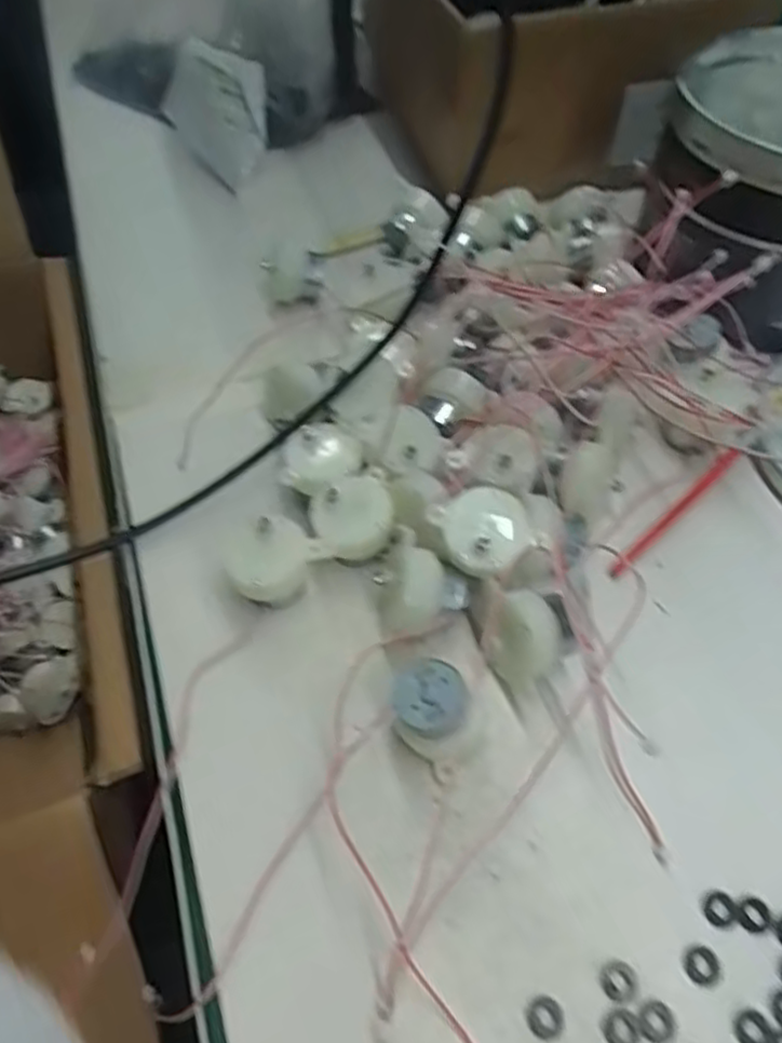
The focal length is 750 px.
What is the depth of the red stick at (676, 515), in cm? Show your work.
Edge pixels: (737, 449), (611, 576)
Physical size ≈ 7.6 cm
Size in pixels = sqrt((737 - 611)^2 + (576 - 449)^2) = 179 px
Distance = focal length * physical size / size in pixels = 750 * 7.6 / 179 = 31.8 cm
